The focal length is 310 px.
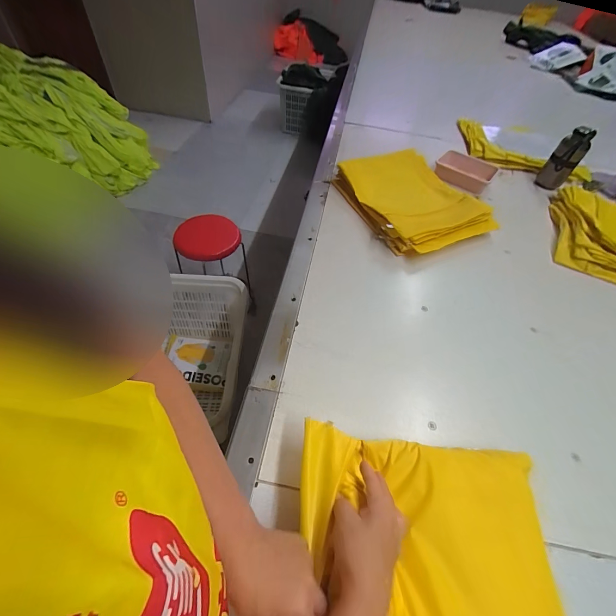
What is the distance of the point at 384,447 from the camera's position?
41.8 centimetres

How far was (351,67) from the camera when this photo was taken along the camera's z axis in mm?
1805

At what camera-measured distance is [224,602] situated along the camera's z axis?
244mm

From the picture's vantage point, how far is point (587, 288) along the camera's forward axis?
736mm

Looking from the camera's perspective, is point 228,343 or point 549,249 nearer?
point 549,249

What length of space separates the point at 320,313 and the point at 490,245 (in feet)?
1.590

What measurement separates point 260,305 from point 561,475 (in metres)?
1.308

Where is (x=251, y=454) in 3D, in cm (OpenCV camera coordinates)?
(-8.1, 20.9, 44.1)

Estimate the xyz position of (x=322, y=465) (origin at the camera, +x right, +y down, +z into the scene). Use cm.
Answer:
(1.8, 19.3, 37.7)

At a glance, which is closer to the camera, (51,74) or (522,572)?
(522,572)

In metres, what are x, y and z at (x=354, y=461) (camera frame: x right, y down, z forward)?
(0.059, 0.197, 0.394)

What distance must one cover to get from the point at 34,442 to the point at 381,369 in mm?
492

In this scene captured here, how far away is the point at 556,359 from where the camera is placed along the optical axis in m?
0.588

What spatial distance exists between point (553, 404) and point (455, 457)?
0.826 ft

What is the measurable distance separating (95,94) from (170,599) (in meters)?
2.363

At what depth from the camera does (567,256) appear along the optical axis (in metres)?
0.764

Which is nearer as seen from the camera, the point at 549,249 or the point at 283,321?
the point at 283,321

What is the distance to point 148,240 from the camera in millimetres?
1738

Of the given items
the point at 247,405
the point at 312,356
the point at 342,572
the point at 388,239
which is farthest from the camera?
the point at 388,239

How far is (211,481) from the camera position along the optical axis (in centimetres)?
29.0

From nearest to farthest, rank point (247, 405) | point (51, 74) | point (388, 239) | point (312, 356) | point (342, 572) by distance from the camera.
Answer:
point (342, 572) → point (247, 405) → point (312, 356) → point (388, 239) → point (51, 74)

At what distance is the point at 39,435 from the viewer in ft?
0.503

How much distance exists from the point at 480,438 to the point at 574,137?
0.963 metres
